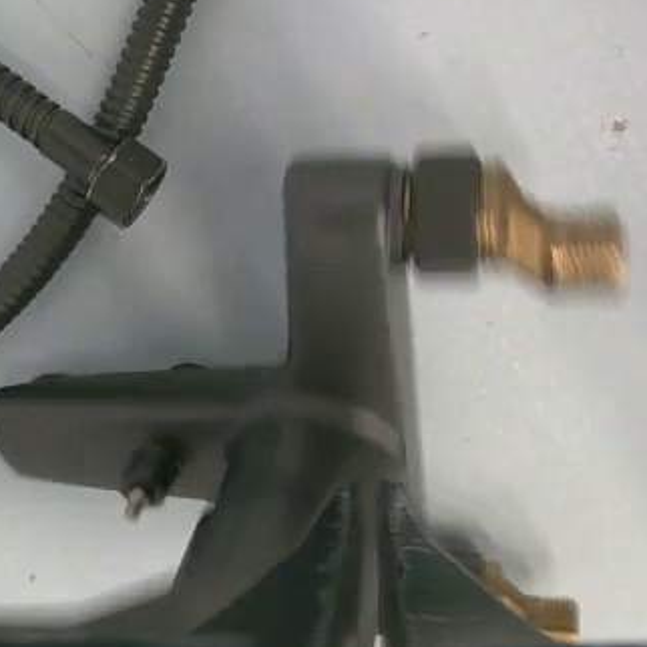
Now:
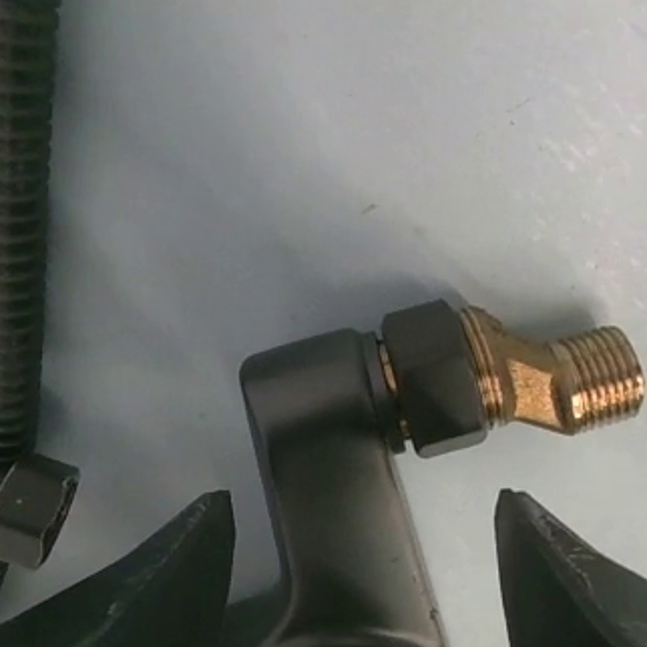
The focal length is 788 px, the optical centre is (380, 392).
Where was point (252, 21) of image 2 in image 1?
out of view
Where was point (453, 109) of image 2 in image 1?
out of view
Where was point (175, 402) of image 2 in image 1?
[243, 152]
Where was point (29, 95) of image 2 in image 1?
out of view
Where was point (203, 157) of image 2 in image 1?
out of view
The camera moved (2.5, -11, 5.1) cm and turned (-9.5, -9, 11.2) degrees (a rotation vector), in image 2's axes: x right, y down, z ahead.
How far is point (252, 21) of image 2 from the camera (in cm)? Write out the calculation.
In image 1: out of view, so can't triangulate
Estimated depth ≈ 14.3 cm
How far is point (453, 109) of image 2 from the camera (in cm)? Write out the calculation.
In image 1: out of view, so can't triangulate
Estimated depth ≈ 15.0 cm
